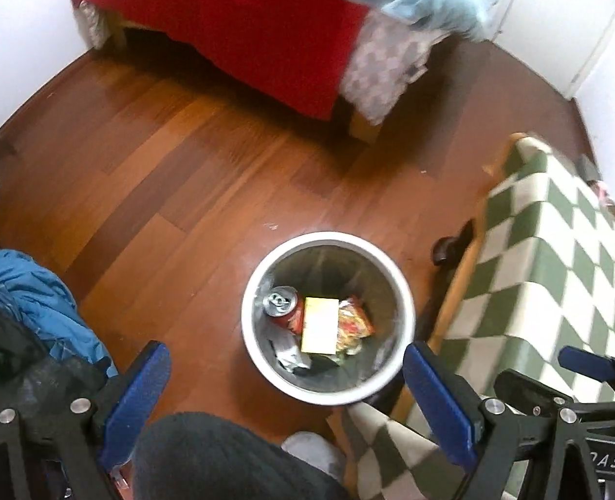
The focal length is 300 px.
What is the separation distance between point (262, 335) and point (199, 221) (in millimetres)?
410

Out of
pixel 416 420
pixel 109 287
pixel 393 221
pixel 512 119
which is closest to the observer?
pixel 416 420

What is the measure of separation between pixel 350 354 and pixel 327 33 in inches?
29.11

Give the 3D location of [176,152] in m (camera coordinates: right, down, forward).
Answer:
(-0.404, -0.307, 0.830)

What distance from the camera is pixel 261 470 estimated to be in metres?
0.23

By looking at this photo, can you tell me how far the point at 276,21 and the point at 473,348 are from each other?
0.84 m

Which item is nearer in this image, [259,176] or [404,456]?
[404,456]

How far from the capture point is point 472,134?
104.8cm

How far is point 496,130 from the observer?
110.6cm

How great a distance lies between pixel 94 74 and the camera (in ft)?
3.22

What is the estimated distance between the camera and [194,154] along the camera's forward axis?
2.736 ft

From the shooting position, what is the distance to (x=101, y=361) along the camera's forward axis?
470mm

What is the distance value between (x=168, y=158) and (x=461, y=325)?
87.7 centimetres

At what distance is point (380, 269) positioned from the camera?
1.508 ft

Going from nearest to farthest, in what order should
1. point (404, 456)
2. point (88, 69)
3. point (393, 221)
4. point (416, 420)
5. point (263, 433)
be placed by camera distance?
point (404, 456) < point (416, 420) < point (263, 433) < point (393, 221) < point (88, 69)

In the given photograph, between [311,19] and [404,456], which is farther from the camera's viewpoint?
[311,19]

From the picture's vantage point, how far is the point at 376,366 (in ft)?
1.40

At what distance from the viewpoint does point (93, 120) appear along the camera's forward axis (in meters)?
0.86

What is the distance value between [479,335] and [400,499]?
243 millimetres

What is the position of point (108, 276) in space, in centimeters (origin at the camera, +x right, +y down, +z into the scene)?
(-52.0, 6.6, 65.6)

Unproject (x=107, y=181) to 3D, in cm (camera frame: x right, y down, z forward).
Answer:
(-61.9, -22.2, 76.5)

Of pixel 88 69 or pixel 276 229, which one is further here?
pixel 88 69

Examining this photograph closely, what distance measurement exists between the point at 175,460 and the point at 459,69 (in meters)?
1.89
